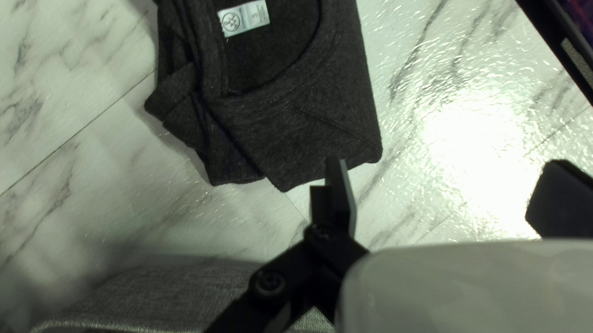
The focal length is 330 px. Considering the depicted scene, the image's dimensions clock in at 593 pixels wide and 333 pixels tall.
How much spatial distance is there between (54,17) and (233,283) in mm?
315

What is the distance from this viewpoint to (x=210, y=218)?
0.349 metres

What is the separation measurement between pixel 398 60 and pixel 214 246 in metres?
0.270

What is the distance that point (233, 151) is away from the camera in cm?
27.9

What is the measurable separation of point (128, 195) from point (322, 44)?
0.242 metres

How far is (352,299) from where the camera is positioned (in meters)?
0.073

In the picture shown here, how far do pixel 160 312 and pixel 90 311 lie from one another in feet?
0.159

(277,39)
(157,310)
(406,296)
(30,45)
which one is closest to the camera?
(406,296)

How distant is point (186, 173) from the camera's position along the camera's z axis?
1.134 feet

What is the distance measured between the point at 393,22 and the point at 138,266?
0.363m

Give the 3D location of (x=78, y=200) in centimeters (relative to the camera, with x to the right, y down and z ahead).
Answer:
(-22.2, 2.4, 34.3)

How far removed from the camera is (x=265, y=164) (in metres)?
0.268

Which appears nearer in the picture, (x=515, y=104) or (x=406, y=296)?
(x=406, y=296)

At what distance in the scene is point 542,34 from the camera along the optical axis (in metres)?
0.348

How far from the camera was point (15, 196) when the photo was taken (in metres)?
0.341

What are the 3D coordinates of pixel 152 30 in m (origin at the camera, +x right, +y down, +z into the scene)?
(-0.145, -0.146, 0.337)

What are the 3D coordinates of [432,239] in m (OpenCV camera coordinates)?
(0.143, 0.067, 0.356)

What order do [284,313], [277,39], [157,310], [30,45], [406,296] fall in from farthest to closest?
1. [30,45]
2. [277,39]
3. [157,310]
4. [284,313]
5. [406,296]

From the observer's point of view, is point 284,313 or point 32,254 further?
point 32,254

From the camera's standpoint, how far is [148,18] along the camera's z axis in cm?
33.6

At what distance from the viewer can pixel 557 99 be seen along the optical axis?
353 mm

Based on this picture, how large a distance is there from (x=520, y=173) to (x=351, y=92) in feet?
0.701
